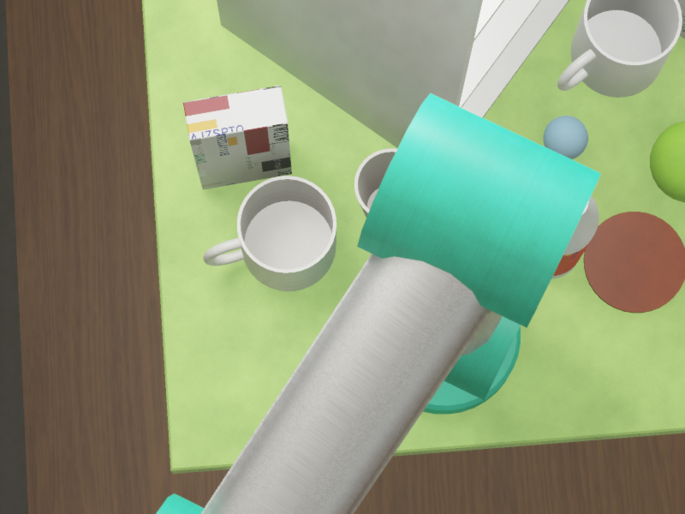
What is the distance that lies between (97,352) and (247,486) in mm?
1279

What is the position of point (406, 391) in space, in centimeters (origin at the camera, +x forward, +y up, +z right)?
(120.7, -8.5, 4.0)

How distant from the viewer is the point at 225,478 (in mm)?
1270

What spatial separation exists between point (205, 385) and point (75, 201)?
79.1 cm

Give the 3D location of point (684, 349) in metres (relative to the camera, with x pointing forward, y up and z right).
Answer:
(1.809, -0.087, 0.324)

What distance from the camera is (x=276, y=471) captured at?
4.024ft

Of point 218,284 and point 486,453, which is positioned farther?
point 486,453

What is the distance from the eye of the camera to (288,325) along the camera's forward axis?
181.2cm

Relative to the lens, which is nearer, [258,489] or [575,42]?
[258,489]

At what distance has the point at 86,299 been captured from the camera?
250.5 cm

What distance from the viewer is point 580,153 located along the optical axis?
1.824 m

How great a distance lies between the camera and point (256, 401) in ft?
5.894

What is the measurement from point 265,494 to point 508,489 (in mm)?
1262

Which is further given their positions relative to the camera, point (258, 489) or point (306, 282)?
point (306, 282)

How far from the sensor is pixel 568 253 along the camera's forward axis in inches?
67.41

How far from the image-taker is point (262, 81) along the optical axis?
6.114 feet

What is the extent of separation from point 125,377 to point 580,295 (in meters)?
0.844

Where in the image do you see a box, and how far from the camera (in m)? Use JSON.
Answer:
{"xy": [239, 137], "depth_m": 1.688}
